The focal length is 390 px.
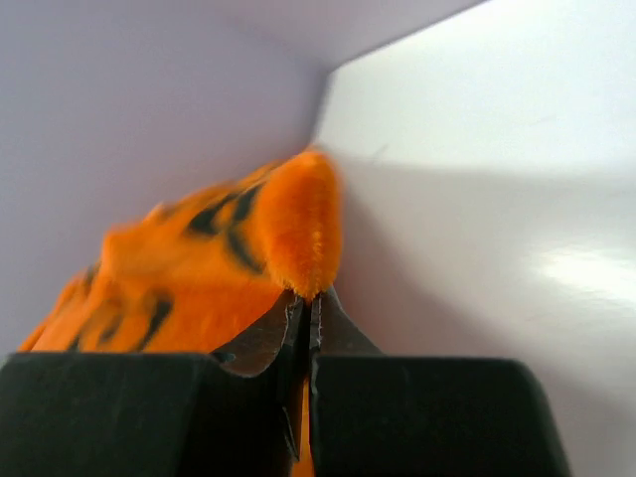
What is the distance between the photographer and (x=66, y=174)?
64.0 cm

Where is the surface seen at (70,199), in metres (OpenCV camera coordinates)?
(-0.439, -0.064, 0.651)

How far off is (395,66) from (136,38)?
439 millimetres

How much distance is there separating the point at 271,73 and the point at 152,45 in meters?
0.213

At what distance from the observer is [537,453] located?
27mm

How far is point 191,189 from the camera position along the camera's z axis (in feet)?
2.392

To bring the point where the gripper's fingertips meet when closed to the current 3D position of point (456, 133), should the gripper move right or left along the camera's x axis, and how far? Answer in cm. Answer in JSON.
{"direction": "right", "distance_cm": 14.2}

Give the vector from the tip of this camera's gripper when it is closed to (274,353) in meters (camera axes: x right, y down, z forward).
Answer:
(-0.005, 0.004, -0.074)

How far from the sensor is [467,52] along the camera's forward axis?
1.342 feet

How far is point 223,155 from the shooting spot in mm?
738

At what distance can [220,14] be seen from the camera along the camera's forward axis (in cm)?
67.9

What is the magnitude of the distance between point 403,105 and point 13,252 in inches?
26.33

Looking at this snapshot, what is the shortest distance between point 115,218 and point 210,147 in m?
0.213

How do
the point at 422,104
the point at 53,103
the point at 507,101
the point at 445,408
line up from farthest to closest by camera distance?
1. the point at 53,103
2. the point at 422,104
3. the point at 507,101
4. the point at 445,408

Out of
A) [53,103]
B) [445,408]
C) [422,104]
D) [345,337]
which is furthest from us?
[53,103]

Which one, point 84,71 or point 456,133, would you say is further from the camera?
point 84,71

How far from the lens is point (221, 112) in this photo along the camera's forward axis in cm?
71.9

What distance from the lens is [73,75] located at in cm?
61.3

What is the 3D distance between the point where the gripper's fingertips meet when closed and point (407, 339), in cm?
27.9

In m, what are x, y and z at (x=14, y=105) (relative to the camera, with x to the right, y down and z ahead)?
(-0.487, -0.204, 0.589)

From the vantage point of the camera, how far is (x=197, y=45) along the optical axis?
0.676m

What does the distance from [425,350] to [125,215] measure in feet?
1.904

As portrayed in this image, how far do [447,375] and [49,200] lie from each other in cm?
77.5

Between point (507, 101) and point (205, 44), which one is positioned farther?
point (205, 44)

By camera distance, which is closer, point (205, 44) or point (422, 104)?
point (422, 104)

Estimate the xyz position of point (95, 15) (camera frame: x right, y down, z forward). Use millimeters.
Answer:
(-370, -356, 607)

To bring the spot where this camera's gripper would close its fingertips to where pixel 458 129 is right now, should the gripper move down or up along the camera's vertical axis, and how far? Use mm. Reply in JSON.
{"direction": "up", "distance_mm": 129}
